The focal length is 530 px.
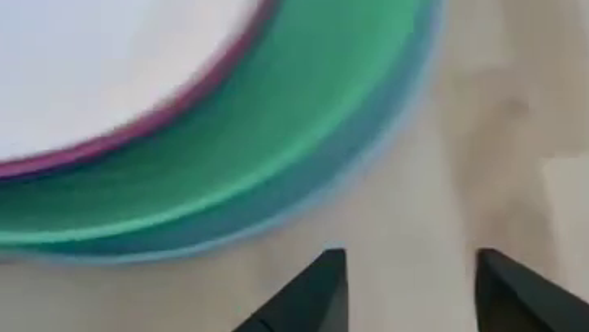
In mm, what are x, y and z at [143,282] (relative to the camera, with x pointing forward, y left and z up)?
(199, 54, -43)

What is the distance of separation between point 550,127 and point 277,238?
0.143 metres

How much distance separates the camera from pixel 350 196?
21.9cm

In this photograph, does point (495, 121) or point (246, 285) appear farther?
point (495, 121)

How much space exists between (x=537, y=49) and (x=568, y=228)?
90 mm

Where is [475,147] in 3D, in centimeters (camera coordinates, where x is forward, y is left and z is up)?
(23.4, -8.4, 0.9)

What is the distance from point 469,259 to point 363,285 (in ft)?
0.164

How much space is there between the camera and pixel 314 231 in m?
0.213

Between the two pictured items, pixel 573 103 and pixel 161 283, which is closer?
pixel 161 283

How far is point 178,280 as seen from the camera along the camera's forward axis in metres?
0.201

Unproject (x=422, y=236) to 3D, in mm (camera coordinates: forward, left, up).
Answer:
(220, -55, -31)

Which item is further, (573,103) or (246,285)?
(573,103)

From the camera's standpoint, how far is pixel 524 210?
0.759ft

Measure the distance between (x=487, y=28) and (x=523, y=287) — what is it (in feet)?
0.651

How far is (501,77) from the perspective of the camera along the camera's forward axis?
0.802 feet

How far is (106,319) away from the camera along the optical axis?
7.65 inches

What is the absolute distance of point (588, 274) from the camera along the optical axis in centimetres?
23.0

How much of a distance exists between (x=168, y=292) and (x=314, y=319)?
0.138 m

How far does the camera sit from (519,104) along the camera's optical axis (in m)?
0.243

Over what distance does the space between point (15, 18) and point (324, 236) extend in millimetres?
137

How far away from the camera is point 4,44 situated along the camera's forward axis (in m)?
0.199
